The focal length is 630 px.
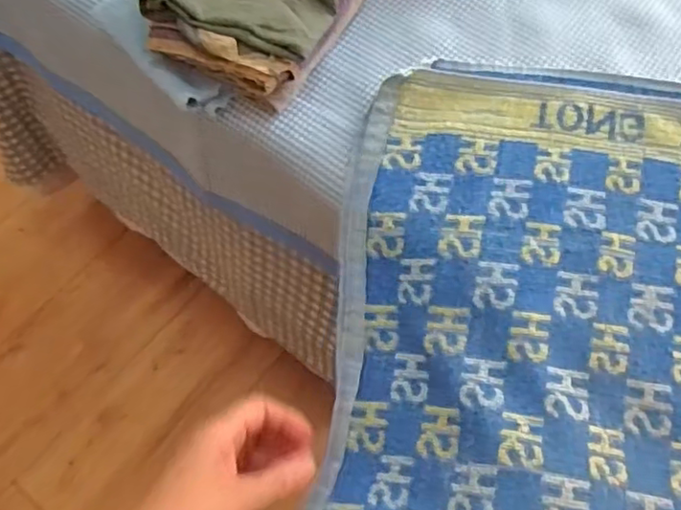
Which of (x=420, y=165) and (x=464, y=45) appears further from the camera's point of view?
(x=464, y=45)

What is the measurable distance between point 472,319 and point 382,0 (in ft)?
0.930

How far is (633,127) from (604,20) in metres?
0.116

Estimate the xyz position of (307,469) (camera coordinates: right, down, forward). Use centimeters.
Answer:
(-1.9, 13.4, 41.8)

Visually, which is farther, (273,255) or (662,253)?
(273,255)

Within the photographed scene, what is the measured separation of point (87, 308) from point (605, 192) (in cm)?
80.0

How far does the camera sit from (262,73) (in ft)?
1.480

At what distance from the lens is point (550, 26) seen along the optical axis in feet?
1.652

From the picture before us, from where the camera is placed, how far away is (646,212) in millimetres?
429

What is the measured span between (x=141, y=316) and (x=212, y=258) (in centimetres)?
31.4

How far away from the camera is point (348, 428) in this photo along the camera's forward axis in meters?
0.447

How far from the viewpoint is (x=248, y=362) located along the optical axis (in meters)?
0.923

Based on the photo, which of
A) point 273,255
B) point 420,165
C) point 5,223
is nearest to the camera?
point 420,165

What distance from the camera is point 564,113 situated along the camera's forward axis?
46.1 centimetres

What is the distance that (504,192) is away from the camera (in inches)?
17.42

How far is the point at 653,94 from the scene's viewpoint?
18.10 inches

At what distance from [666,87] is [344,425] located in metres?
0.352

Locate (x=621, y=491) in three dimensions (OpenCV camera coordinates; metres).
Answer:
(0.166, 0.139, 0.368)

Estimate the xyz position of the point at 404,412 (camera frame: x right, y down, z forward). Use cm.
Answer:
(4.5, 10.6, 43.6)

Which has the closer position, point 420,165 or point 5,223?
point 420,165

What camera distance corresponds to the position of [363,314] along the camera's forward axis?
45.8 cm

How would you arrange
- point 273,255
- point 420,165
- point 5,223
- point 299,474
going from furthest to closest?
point 5,223, point 273,255, point 420,165, point 299,474

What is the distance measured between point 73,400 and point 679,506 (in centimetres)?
80.9
